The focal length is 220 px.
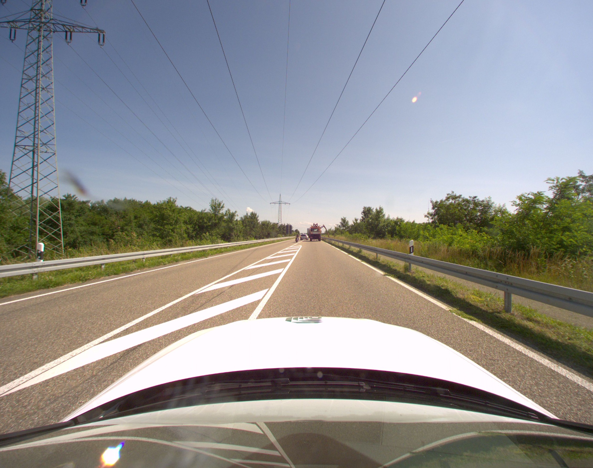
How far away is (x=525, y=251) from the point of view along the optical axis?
803 centimetres

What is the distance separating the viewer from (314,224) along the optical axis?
48.0 metres

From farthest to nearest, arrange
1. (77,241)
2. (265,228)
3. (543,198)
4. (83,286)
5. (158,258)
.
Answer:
1. (265,228)
2. (77,241)
3. (158,258)
4. (543,198)
5. (83,286)

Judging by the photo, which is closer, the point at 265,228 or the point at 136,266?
the point at 136,266

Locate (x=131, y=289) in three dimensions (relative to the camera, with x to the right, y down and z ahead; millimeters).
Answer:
(-4802, 1598, 6316)

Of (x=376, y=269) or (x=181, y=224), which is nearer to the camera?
(x=376, y=269)

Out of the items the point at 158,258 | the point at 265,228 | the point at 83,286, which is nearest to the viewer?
the point at 83,286

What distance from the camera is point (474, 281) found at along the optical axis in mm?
4747

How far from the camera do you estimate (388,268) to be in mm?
8980

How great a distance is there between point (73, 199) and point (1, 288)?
173 feet

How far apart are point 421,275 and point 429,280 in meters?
0.79

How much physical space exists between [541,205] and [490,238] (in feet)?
11.7

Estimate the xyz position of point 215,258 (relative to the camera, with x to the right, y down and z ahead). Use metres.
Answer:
(-5.47, 1.63, 14.31)

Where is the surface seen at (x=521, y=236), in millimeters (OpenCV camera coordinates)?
(8223, 126, 8269)

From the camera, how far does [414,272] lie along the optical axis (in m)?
7.92

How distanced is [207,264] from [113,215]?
68.6 metres

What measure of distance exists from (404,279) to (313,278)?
2.95m

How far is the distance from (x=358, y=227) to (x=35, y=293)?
166 ft

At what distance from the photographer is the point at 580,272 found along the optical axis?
5.91 m

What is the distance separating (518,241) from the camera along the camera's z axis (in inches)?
329

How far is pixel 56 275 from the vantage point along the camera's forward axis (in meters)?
7.06

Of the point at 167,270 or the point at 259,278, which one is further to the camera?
the point at 167,270

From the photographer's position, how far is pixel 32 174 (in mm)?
26607
